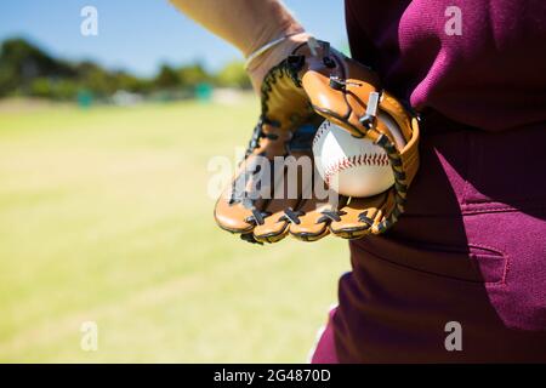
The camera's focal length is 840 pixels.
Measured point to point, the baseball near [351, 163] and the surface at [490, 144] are 111 millimetres apart.
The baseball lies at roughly 685 millimetres from the camera.
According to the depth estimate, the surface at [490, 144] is 654 millimetres from the camera.
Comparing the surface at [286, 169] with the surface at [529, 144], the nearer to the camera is the surface at [529, 144].
